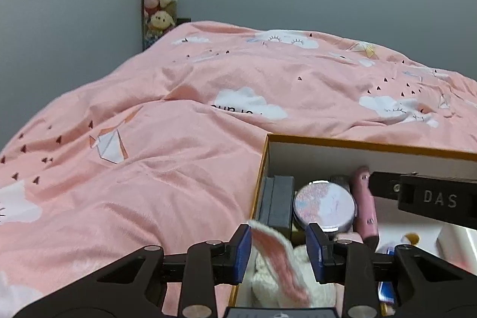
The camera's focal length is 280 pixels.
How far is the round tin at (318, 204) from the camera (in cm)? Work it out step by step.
Real size ≈ 7.0 cm
Edges: (293, 200), (355, 212)
Size in the image = √((355 - 293)² + (212 - 200)²) = 63 px
Distance from the camera = focal length × real size / size in the image = 280 × 7.0 / 63 = 31.1 cm
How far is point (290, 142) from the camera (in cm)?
33.6
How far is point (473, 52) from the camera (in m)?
1.809
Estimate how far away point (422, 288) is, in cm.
6.3
